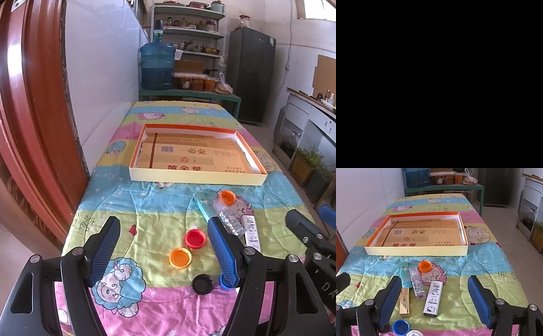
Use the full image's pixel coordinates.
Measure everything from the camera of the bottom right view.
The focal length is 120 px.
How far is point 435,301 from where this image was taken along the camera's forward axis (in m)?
0.220

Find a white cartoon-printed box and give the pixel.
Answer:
(433,298)

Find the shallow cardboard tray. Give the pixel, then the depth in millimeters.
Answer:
(417, 250), 319 millimeters

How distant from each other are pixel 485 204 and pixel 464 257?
2.129m

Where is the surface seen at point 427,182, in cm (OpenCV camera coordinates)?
(-11.4, -70.6, 109.3)

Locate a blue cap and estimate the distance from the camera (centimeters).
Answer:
[401,326], 18.4 centimeters

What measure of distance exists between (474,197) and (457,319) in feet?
8.608

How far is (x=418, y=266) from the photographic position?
0.307m

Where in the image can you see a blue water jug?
[418, 168]

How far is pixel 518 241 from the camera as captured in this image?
4.048 ft

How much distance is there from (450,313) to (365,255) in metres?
0.306

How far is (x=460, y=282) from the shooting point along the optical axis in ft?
0.867

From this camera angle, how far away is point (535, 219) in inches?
40.85

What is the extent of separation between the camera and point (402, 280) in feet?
0.846

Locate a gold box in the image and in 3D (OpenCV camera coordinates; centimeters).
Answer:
(404, 302), at (-6.5, 9.6, 21.0)

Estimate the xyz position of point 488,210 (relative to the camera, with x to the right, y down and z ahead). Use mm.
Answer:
(876, -728, 1948)

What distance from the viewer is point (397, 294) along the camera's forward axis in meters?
0.104

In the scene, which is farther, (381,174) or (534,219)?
(534,219)

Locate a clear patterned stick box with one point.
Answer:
(417, 282)

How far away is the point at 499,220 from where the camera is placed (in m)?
1.629

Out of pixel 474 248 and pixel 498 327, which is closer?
pixel 498 327

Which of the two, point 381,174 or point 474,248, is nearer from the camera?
point 474,248

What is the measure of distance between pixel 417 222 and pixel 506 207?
2260 millimetres
